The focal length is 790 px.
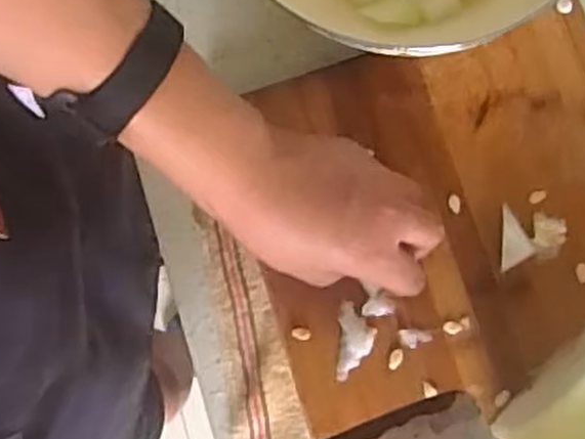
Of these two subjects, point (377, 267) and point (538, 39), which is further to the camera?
point (538, 39)

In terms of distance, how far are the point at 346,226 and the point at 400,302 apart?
4.26 inches

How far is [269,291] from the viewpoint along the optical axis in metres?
0.554

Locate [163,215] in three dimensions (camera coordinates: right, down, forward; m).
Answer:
(-0.091, -0.005, 0.590)

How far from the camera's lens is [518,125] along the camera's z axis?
534 millimetres

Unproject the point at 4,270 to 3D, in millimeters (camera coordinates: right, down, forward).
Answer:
(-135, 22, 402)

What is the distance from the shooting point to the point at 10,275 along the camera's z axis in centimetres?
40.8

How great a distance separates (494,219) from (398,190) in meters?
0.100

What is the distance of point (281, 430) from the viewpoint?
1.848 ft

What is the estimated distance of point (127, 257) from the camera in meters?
0.649

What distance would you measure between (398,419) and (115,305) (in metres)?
0.222

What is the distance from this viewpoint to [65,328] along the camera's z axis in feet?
1.576

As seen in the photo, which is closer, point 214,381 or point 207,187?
point 207,187

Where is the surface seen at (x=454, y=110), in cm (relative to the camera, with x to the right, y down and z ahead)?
(11.5, -7.7, 54.2)

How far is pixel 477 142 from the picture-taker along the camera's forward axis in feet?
1.769

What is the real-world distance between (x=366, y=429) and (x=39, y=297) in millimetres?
211

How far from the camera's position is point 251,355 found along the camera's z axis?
1.875 feet

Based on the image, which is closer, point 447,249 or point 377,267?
point 377,267

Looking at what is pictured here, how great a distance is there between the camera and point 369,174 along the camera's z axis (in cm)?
46.3

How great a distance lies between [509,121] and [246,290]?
0.221 meters

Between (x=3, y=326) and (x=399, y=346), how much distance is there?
249 mm
